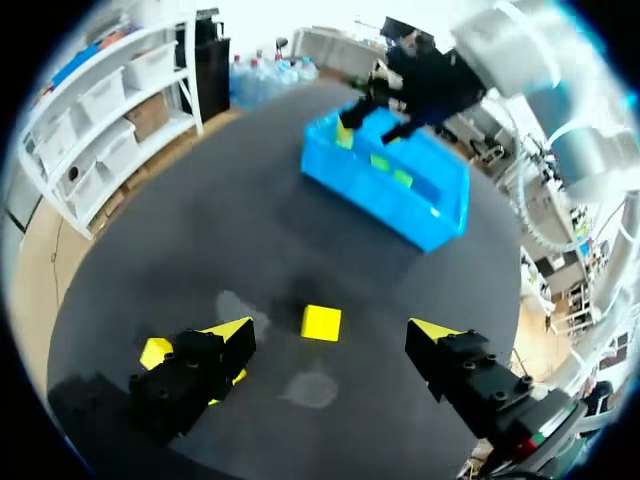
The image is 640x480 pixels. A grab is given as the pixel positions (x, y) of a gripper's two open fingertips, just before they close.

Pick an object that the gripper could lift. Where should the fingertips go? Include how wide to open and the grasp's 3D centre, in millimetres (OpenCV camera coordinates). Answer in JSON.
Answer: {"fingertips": [[292, 320], [343, 328]], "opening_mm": 53, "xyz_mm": [-12, 81, 202]}

